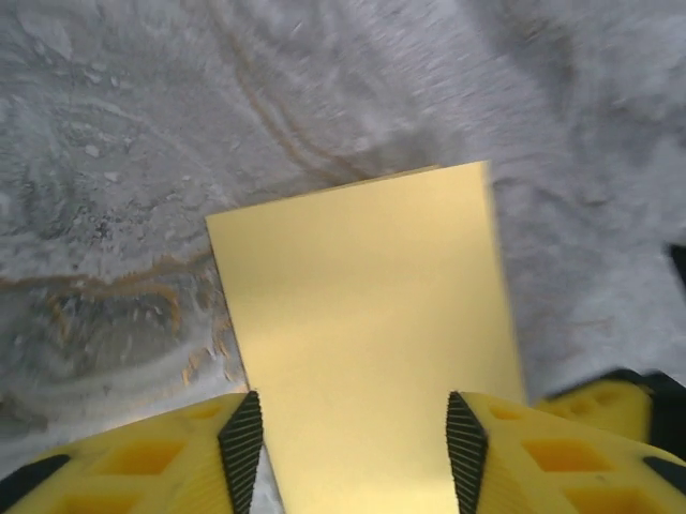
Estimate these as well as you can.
Q1. Is the gap between the fingertips and the thin yellow-orange paper sheet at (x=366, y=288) smaller than 10 centimeters? (yes/no)
A1. yes

